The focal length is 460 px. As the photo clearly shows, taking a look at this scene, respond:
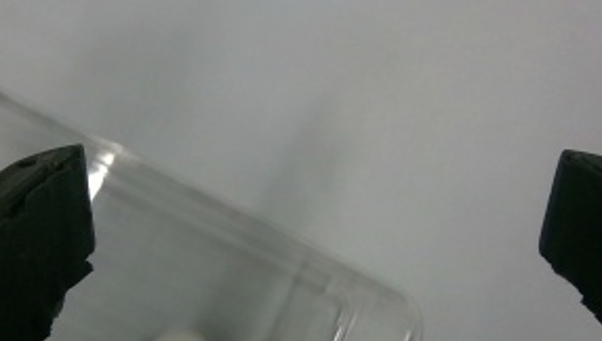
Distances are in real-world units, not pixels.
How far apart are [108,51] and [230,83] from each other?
61 mm

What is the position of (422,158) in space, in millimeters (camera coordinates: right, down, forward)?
(58, -6, 225)

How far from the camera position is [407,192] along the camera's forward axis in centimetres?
22.1

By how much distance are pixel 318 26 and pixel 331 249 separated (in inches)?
4.38

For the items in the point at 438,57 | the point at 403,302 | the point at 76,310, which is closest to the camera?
the point at 76,310

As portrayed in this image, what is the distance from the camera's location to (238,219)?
20.7 centimetres

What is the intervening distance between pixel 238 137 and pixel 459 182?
0.355 ft

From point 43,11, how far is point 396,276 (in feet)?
0.692

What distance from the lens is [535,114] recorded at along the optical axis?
238mm

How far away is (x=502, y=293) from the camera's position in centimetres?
21.8

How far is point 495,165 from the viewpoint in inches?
9.05

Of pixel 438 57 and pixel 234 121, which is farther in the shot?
pixel 438 57

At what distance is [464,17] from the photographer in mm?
244

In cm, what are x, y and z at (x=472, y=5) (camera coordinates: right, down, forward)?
(9.2, -8.9, 24.6)

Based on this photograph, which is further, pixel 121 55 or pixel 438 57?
pixel 438 57

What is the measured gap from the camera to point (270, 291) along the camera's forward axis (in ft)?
0.665

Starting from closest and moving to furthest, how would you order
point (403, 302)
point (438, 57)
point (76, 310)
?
point (76, 310)
point (403, 302)
point (438, 57)

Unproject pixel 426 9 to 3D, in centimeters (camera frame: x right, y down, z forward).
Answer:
(6.6, -8.5, 24.2)

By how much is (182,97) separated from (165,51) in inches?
1.01

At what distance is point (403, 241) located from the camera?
0.708 ft

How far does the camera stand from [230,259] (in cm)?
20.3

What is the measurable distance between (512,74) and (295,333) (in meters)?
0.169

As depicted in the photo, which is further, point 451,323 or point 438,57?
point 438,57
